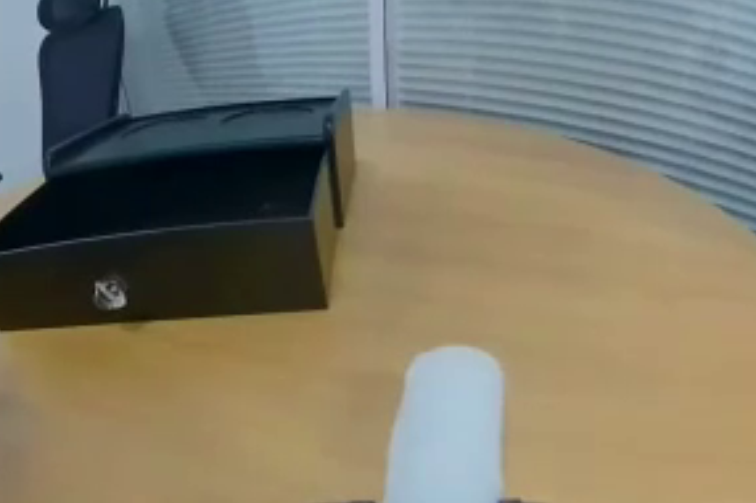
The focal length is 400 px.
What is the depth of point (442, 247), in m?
0.279
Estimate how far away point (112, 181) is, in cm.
24.6
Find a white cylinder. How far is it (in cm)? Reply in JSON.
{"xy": [440, 488], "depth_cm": 10.0}
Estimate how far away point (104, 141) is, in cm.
27.9
